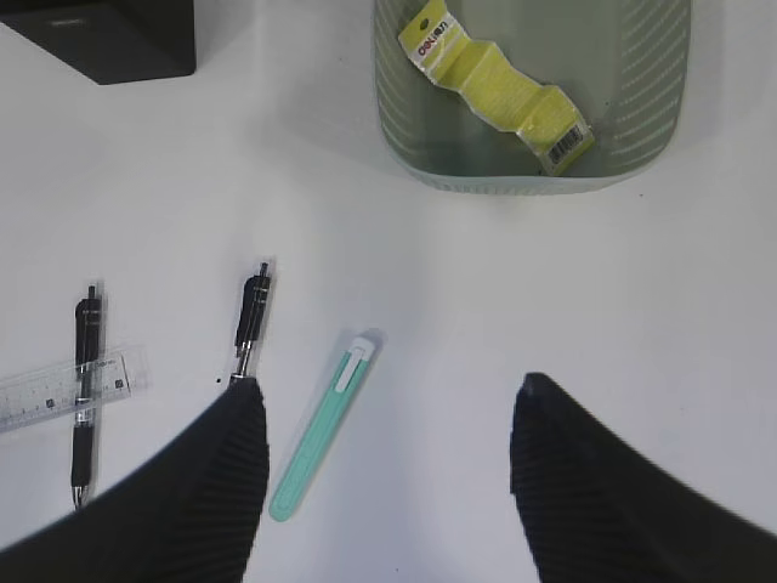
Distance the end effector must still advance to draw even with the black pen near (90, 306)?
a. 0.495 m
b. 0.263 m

b

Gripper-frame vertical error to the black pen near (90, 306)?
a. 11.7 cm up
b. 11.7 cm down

b

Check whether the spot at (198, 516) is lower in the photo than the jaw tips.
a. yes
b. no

a

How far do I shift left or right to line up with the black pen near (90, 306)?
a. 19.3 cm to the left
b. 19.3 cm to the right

a

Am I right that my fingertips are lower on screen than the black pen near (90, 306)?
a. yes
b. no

a

